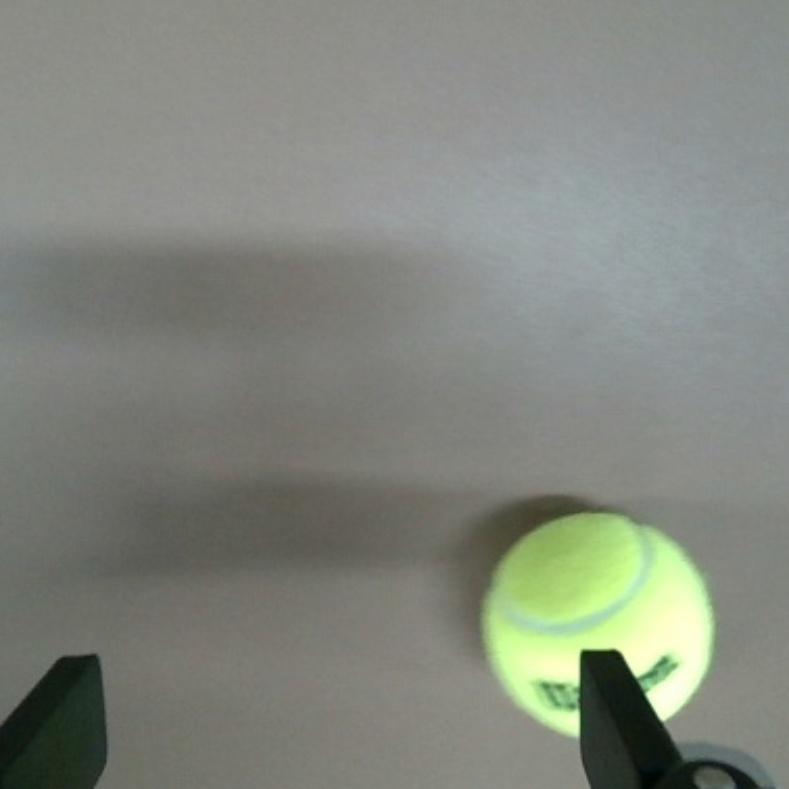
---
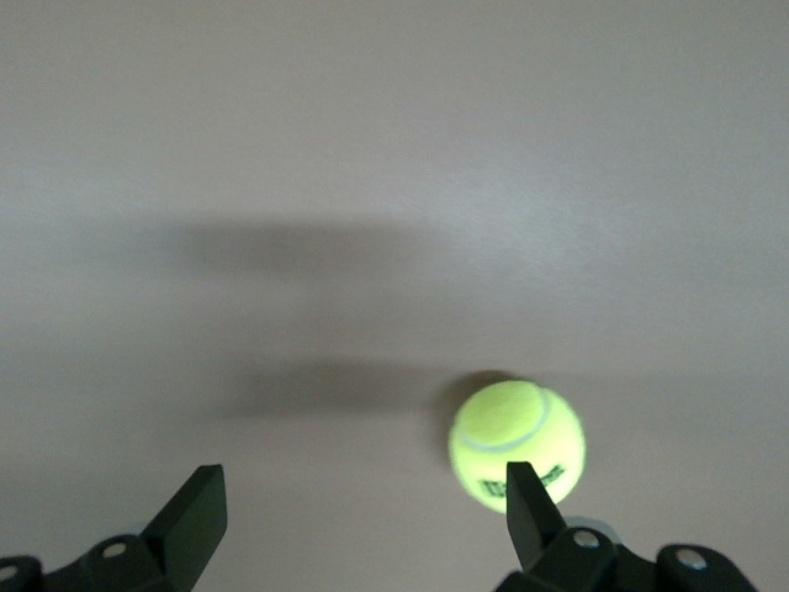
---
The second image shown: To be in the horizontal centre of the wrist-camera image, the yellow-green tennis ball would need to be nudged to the left.
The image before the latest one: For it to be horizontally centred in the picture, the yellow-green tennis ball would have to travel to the left.
